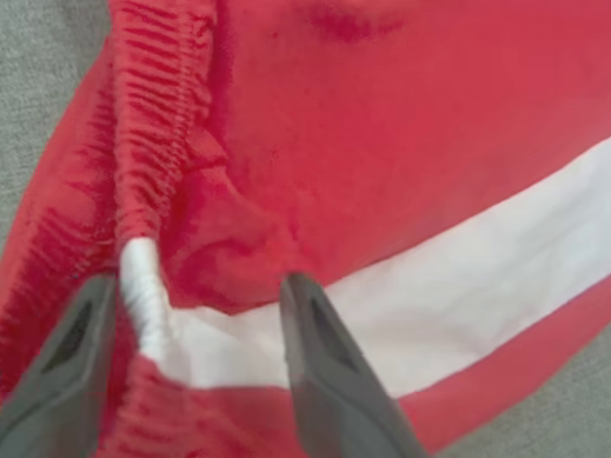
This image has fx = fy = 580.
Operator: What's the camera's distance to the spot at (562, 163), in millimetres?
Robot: 197 mm
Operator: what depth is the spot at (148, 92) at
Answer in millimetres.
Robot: 125 mm
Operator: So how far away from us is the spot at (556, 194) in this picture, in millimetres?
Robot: 192 mm
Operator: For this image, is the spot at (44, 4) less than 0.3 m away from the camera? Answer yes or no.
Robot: Yes
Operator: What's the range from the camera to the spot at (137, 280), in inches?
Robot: 4.3 in
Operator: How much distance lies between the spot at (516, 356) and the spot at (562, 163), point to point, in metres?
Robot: 0.064 m
